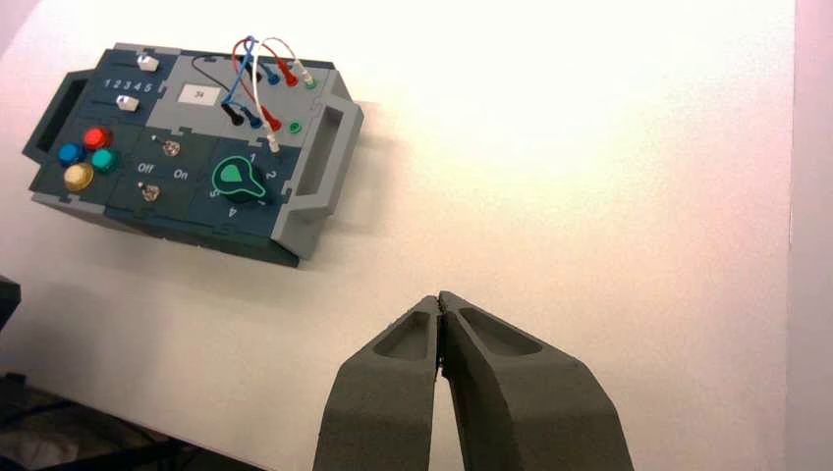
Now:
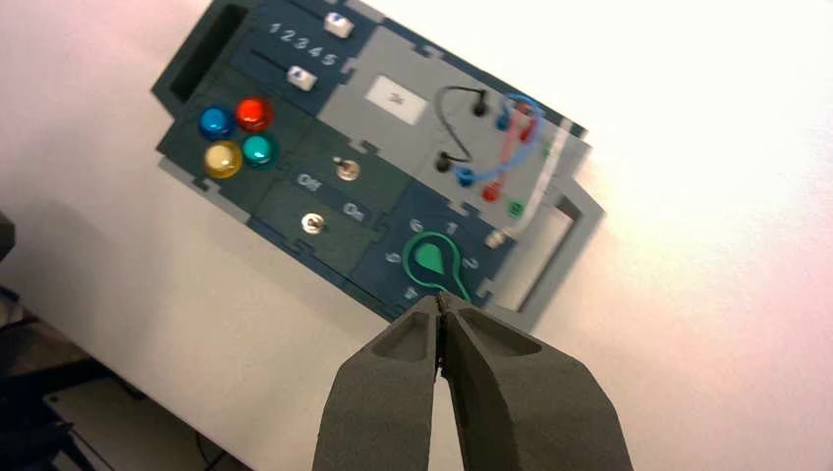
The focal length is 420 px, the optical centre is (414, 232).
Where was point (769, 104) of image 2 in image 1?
[609, 33]
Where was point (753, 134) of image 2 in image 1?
[607, 55]
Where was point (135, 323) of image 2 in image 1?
[135, 366]
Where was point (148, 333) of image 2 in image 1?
[149, 371]
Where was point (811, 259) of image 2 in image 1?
[693, 126]
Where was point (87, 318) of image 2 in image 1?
[92, 376]
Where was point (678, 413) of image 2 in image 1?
[640, 284]
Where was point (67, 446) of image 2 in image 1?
out of view
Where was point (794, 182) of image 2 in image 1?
[652, 77]
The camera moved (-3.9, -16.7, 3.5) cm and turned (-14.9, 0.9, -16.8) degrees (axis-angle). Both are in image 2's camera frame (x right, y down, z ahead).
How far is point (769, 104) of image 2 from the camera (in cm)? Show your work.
Same point in image 1: (609, 33)
Lens distortion: small
With the camera's turn undone = (609, 33) rotated by (14.9, -0.9, 16.8) degrees = (705, -39)
Parallax in y = -39 - 104 = -143 px
Pixels from centre = -39 - 232 = -271 px
Depth = (focal length * move down - pixels from centre * move ahead) / parallax = (420 * (-16.7) - (-271) * 3.5) / (-143) = (-7014 - (-948.5)) / (-143) = -6065.5 / (-143) = 42.4 cm
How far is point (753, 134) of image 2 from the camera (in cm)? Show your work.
Same point in image 1: (607, 55)
Lens distortion: small
With the camera's turn undone = (607, 55) rotated by (14.9, -0.9, 16.8) degrees = (691, -12)
Parallax in y = -12 - 134 = -146 px
Pixels from centre = -12 - 232 = -244 px
Depth = (focal length * move down - pixels from centre * move ahead) / parallax = (420 * (-16.7) - (-244) * 3.5) / (-146) = (-7014 - (-854)) / (-146) = -6160 / (-146) = 42.2 cm
